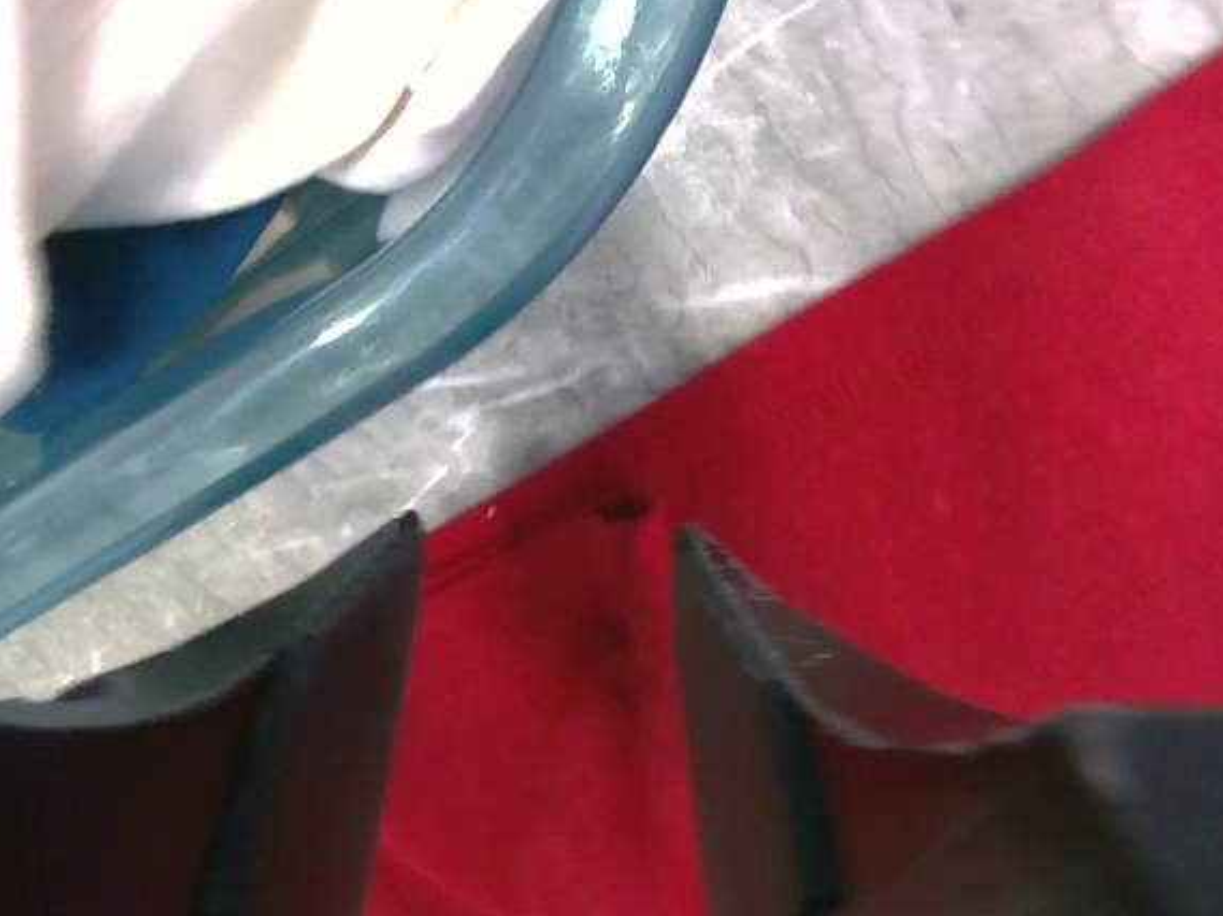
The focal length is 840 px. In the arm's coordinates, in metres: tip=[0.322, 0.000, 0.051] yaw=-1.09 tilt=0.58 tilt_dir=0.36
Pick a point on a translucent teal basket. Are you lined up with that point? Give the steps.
Translucent teal basket: pixel (11, 521)
Spot straight below the gripper: (539, 467)
Gap right in the image ≈ -0.065 m
Gap up in the image ≈ 0.023 m, after correcting for the viewing angle (in raw pixels, the point is below the landing spot)
Image right, in the arm's axes = (cos(yaw), sin(yaw)) = (cos(-1.09), sin(-1.09)) = (0.462, -0.887)
Image up, in the arm's axes = (-sin(yaw), cos(yaw)) = (0.887, 0.462)
Move = gap right * image right + gap up * image up = -0.065 * (0.462, -0.887) + 0.023 * (0.887, 0.462) = (-0.010, 0.068) m
New position = tip + move = (0.322, 0.000) + (-0.010, 0.068) = (0.312, 0.068) m
Length of the move = sqrt((-0.010)^2 + 0.068^2) = 0.069 m
Lined up (within 0.02 m)? 0.069 >= 0.02, so no
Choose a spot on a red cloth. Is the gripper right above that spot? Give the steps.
Red cloth: pixel (991, 459)
Spot straight below the gripper: (539, 467)
Gap right in the image ≈ 0.102 m
Gap up in the image ≈ 0.003 m
Image right, in the arm's axes = (cos(yaw), sin(yaw)) = (cos(-1.09), sin(-1.09)) = (0.462, -0.887)
Image up, in the arm's axes = (-sin(yaw), cos(yaw)) = (0.887, 0.462)
Move = gap right * image right + gap up * image up = 0.102 * (0.462, -0.887) + 0.003 * (0.887, 0.462) = (0.050, -0.089) m
New position = tip + move = (0.322, 0.000) + (0.050, -0.089) = (0.372, -0.089) m
Length of the move = sqrt(0.050^2 + (-0.089)^2) = 0.102 m
Lined up (within 0.02 m)? 0.102 >= 0.02, so no
